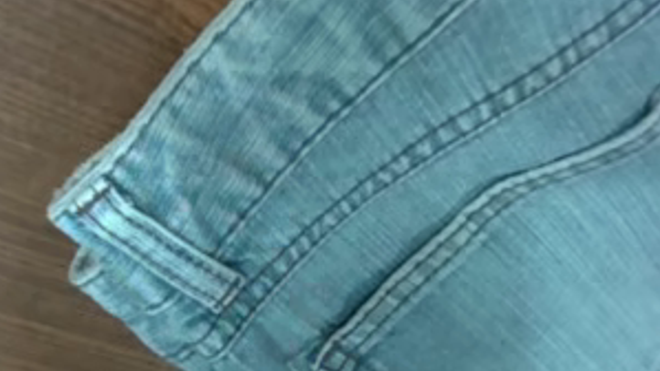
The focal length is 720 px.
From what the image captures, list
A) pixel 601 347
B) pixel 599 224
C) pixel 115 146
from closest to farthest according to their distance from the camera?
pixel 115 146
pixel 599 224
pixel 601 347

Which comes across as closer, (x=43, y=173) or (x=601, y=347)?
(x=43, y=173)

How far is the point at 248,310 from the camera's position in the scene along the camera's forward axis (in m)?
0.192

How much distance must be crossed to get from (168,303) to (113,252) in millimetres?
21

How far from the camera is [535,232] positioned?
0.738 feet

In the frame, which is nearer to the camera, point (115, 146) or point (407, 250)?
point (115, 146)

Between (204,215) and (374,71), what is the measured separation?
52 mm

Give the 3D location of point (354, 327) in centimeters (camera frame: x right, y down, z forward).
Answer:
(0.7, 4.2, 21.2)

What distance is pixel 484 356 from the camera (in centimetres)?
23.6

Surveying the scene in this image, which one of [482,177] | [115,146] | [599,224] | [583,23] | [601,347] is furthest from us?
[601,347]

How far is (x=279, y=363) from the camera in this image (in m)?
0.203

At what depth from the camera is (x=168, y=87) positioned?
161 millimetres

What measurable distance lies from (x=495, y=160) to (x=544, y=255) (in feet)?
0.155

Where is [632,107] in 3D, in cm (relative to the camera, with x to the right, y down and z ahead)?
(7.4, -1.9, 19.5)

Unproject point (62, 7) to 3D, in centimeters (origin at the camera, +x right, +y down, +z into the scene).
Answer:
(-6.9, -4.6, 18.3)

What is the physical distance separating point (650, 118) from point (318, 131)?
3.29 inches

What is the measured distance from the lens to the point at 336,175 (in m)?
0.188

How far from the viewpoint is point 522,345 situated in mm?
240

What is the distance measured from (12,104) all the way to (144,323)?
6.8cm

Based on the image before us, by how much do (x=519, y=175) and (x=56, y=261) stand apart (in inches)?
5.24

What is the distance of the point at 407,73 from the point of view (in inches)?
7.00

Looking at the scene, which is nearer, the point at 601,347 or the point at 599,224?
the point at 599,224

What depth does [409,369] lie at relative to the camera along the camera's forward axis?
0.226 m
